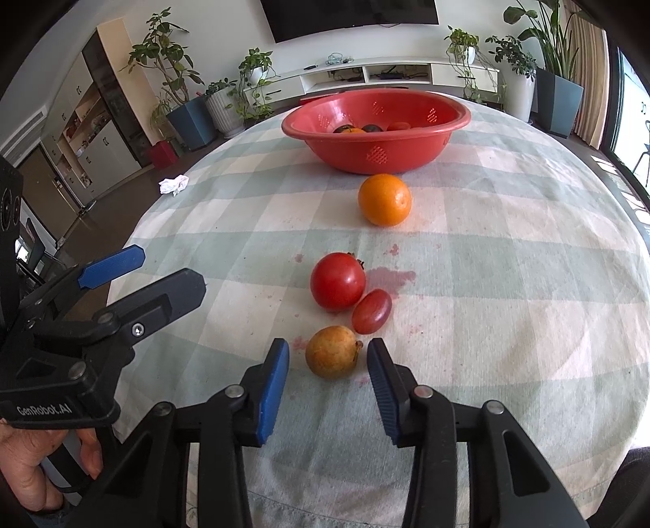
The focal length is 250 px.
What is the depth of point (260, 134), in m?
0.374
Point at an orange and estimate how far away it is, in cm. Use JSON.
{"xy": [384, 197], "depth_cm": 15.5}
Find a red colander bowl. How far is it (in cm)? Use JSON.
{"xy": [434, 116], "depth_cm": 22.7}
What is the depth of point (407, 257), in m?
0.158
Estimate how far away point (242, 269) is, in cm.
18.6
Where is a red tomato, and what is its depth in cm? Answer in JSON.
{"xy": [337, 283], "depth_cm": 13.1}
